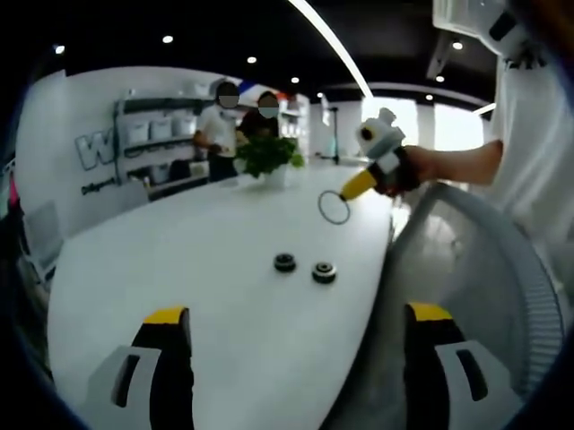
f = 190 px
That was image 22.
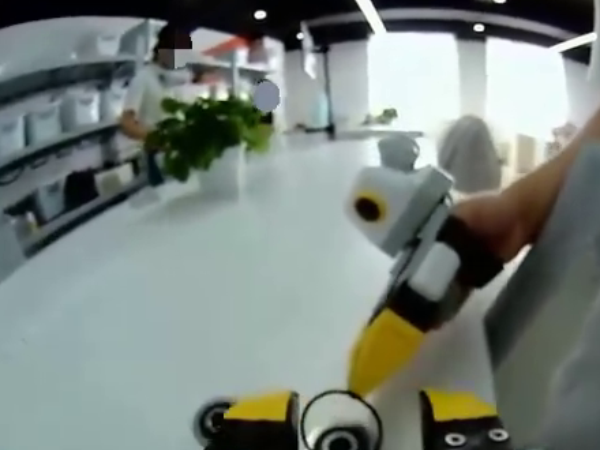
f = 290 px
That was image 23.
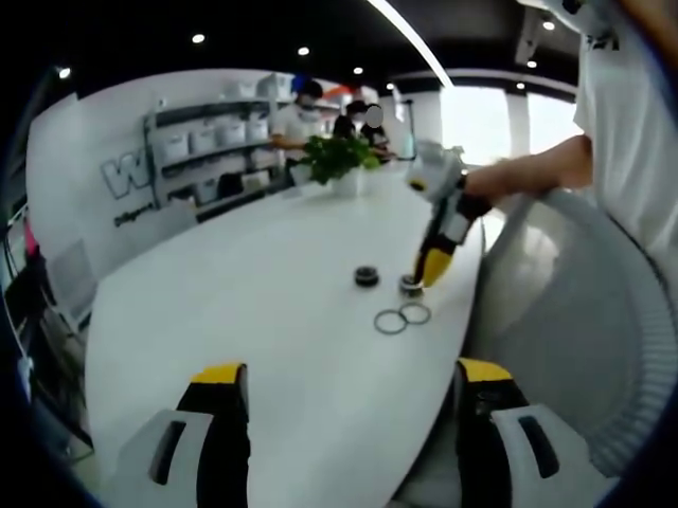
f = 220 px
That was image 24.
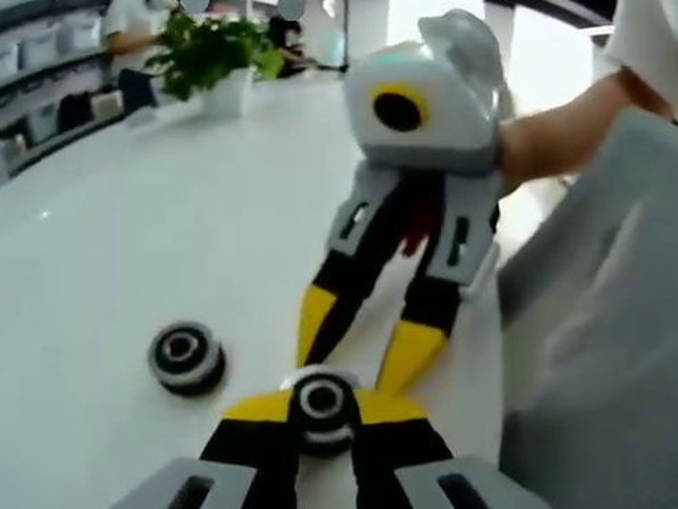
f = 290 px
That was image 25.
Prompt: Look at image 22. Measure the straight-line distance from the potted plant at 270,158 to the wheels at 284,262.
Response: Around 69.6 cm.

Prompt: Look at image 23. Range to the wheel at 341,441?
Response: That's 12.6 cm.

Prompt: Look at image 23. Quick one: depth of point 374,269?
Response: About 33.1 cm.

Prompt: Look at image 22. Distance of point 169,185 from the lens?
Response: Depth: 192.8 cm.

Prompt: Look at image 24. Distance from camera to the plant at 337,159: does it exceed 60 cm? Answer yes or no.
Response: Yes

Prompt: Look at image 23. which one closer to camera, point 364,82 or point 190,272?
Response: The closer one is point 190,272.

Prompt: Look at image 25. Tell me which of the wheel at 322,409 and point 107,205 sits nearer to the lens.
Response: The wheel at 322,409.

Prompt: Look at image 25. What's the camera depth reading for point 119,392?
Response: I'd say 12.0 cm.

